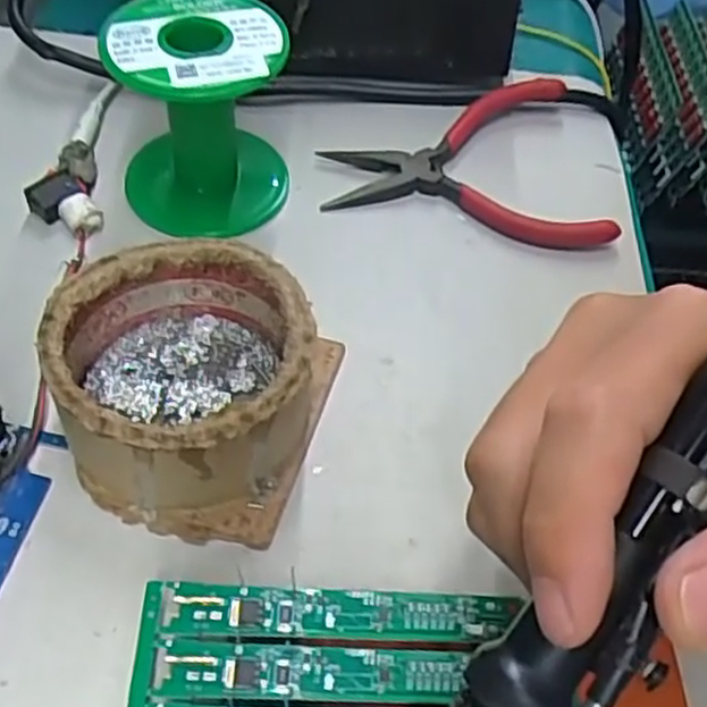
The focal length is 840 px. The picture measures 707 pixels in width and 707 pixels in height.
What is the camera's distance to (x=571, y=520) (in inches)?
6.53

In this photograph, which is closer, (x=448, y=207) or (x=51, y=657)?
(x=51, y=657)

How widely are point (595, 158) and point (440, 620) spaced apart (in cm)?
24.5

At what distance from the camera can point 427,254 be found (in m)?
0.35

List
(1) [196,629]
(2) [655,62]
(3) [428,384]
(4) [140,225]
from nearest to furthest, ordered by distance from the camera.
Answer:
(1) [196,629] < (3) [428,384] < (4) [140,225] < (2) [655,62]

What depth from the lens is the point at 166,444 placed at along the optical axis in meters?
0.24

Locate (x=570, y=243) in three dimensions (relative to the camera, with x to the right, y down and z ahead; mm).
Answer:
(91, -46, 353)

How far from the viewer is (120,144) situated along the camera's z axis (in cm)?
37.8

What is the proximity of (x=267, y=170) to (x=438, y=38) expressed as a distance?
0.354ft

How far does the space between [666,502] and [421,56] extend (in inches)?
11.38

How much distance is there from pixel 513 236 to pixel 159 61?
0.16 meters

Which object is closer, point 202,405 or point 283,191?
point 202,405

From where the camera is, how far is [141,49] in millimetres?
303

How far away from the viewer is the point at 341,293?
13.12 inches

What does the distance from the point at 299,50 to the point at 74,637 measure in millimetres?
279

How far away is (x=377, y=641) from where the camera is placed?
0.779 feet

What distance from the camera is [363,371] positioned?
31.1 centimetres

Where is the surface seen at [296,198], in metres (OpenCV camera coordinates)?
(-0.025, -0.068, 0.365)

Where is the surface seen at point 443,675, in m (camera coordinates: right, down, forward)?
(0.025, 0.089, 0.233)

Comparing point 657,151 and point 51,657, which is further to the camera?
point 657,151

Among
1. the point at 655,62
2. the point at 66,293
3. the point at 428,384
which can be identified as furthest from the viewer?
the point at 655,62

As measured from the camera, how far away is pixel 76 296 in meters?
0.27

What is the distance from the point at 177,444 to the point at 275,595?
52mm
